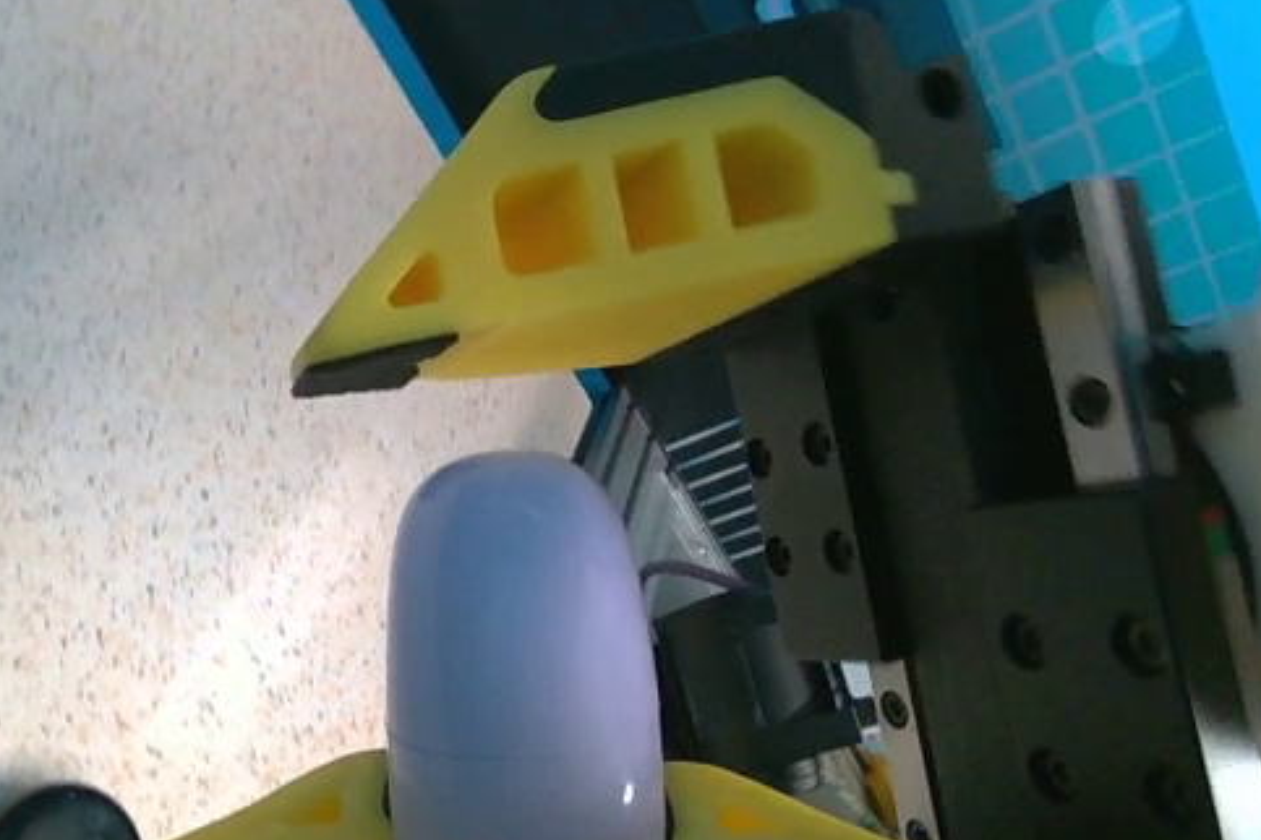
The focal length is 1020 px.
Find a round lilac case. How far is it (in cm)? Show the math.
Position in the image: (523, 713)
Endpoints: (388, 758), (659, 737)
Span in the image = √((659 − 388)² + (758 − 737)²) = 272 px
Real span ≈ 1.9 cm
Depth = focal length × real span ÷ span in the image = 1020 × 1.9 ÷ 272 = 7.1 cm
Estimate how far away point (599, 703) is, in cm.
6.9
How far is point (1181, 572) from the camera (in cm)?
10.5
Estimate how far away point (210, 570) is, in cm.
35.8
